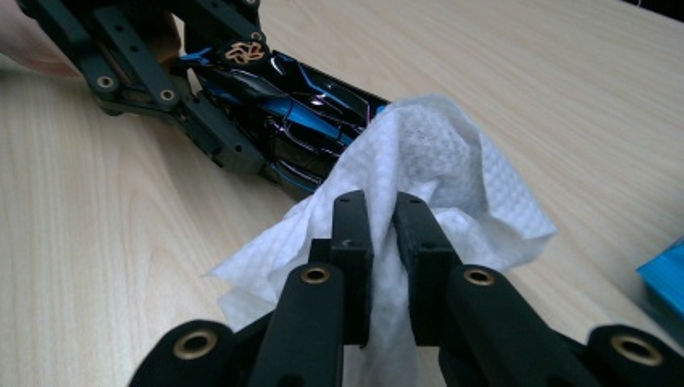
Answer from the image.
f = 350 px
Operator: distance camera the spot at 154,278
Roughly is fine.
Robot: Roughly 0.16 m.
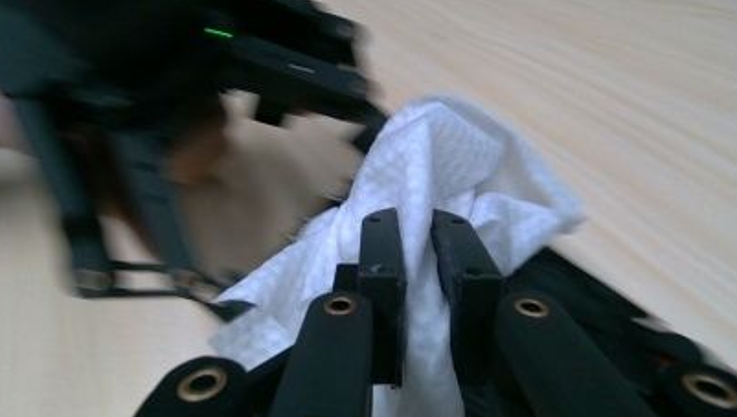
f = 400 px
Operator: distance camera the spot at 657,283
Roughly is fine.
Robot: Roughly 0.15 m.
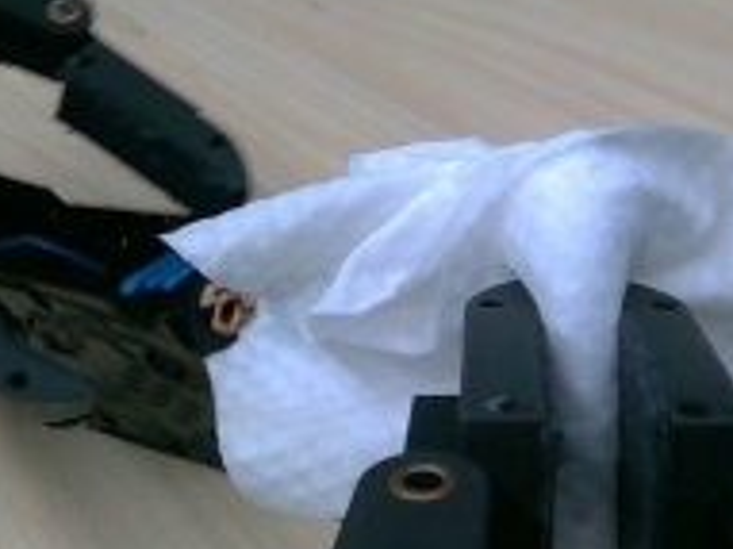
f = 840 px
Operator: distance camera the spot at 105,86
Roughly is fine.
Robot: Roughly 0.17 m.
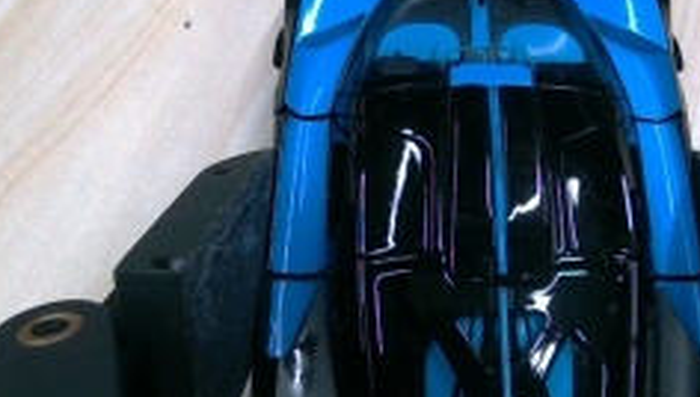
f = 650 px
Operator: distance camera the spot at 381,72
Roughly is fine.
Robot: Roughly 0.09 m.
